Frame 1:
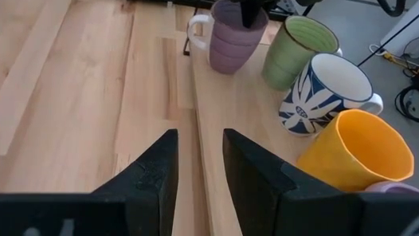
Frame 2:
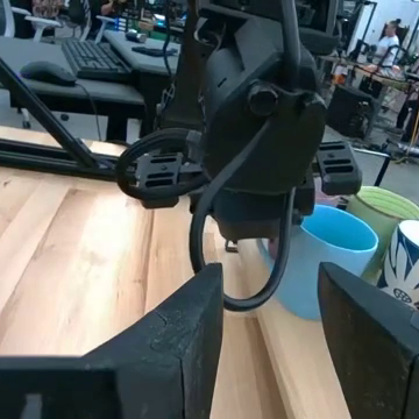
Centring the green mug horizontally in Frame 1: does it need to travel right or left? left
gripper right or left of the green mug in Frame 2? left
